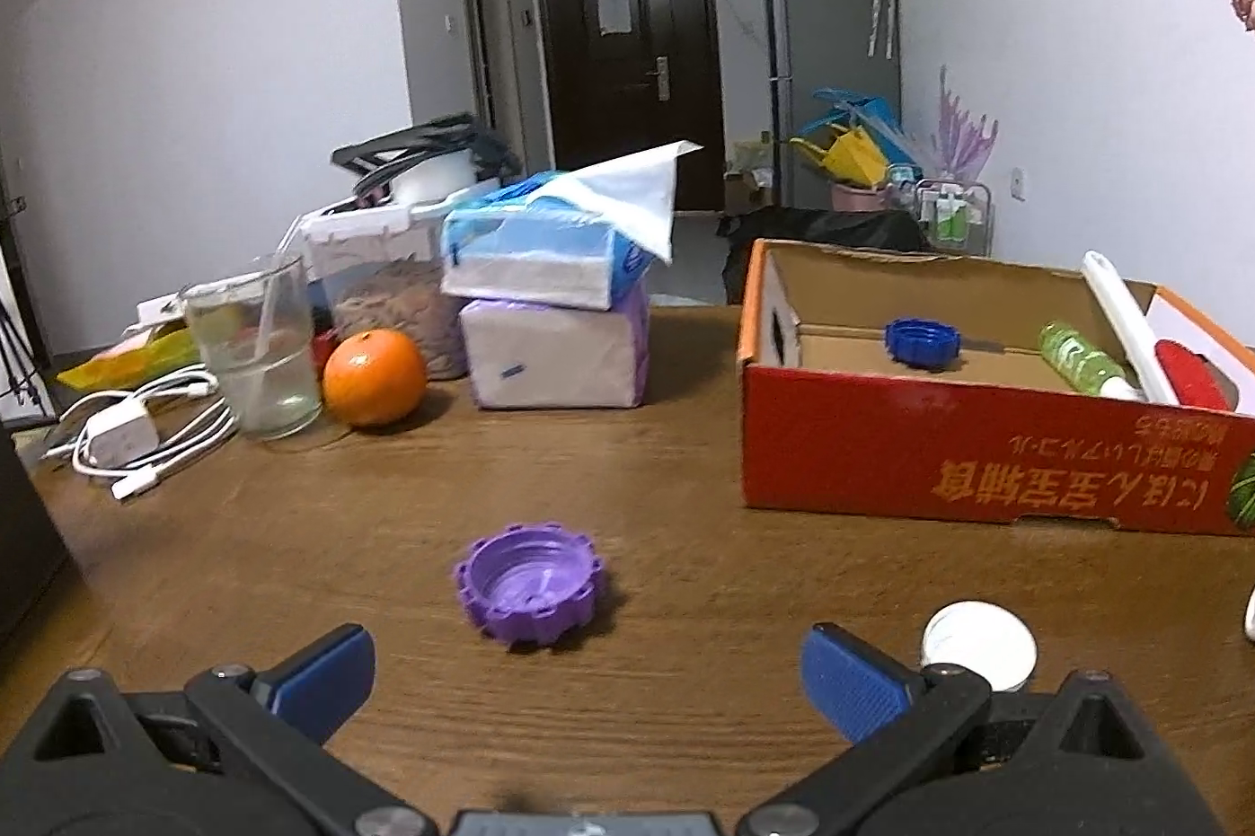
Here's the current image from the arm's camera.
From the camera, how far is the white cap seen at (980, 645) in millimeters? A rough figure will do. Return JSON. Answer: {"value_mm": 193}
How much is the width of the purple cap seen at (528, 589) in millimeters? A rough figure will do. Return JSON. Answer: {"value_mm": 53}
